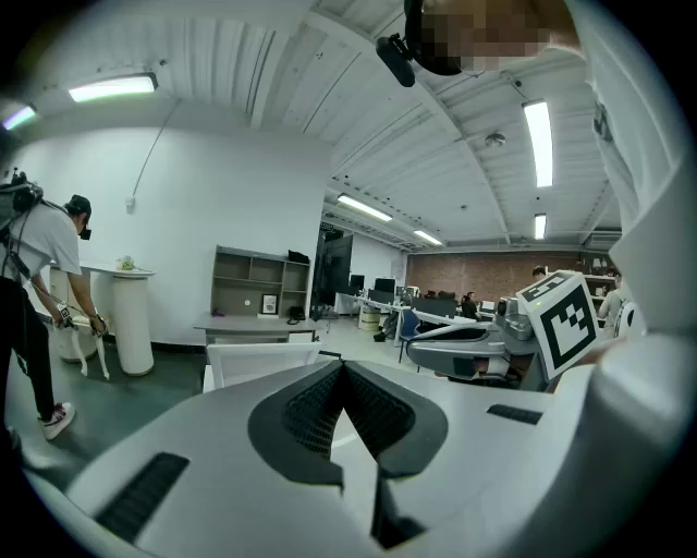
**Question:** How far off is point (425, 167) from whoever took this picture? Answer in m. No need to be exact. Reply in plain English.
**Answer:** The camera sees point (425, 167) at a depth of 2.02 m.

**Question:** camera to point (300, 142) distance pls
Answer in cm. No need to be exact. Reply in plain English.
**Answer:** Measured from the camera, point (300, 142) is 156 cm away.

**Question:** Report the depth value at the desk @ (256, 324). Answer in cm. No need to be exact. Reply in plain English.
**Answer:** From the lens, the desk @ (256, 324) is about 122 cm away.

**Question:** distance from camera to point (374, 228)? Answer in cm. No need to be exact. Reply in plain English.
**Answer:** Looking through the camera, point (374, 228) is about 461 cm away.

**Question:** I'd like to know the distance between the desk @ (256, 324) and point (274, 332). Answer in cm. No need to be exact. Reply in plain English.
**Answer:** The distance from the desk @ (256, 324) to point (274, 332) is 19 cm.

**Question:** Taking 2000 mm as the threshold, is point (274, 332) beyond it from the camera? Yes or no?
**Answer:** No

